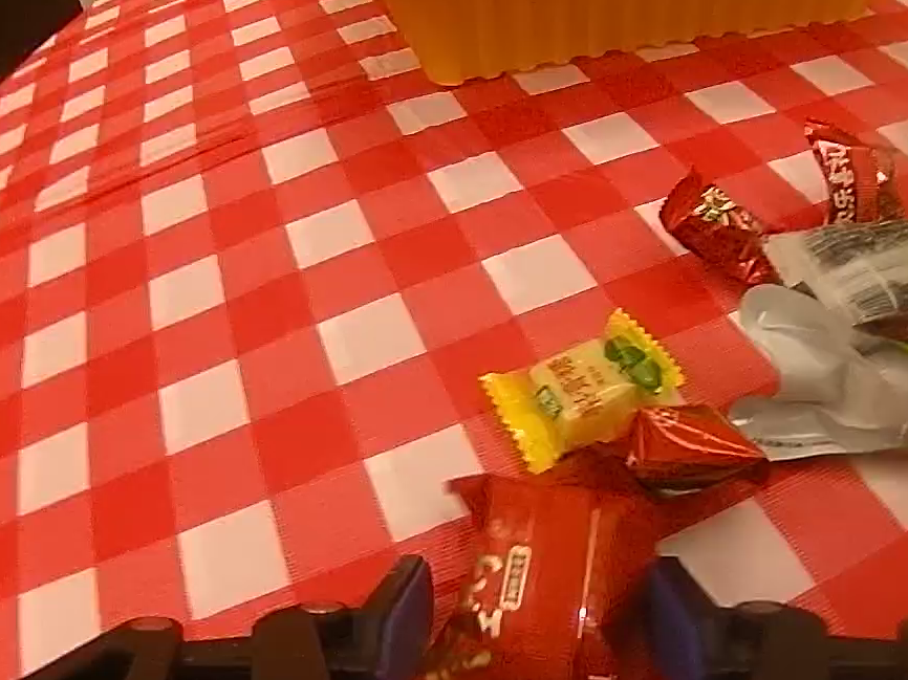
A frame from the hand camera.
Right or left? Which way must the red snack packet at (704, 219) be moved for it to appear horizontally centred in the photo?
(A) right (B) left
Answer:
B
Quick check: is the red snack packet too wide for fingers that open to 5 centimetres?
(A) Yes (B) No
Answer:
B
